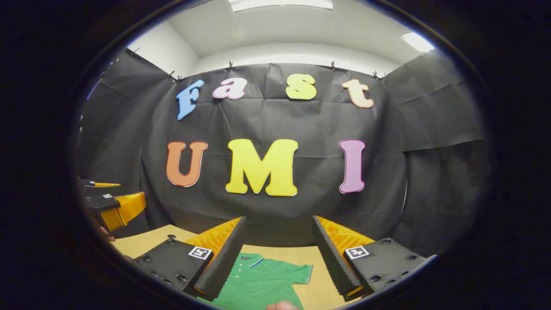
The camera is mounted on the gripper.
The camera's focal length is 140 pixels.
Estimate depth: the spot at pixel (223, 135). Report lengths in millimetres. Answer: 693 mm.
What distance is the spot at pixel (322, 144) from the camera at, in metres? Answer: It's about 0.677 m away.
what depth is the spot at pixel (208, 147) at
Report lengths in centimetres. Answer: Estimated at 68.3 cm.
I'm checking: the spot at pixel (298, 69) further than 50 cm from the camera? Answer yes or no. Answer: yes
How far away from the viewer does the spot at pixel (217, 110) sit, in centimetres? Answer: I'd say 72.7 cm.
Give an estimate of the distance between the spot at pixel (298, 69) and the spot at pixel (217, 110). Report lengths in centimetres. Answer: About 68.3 cm, straight-line.
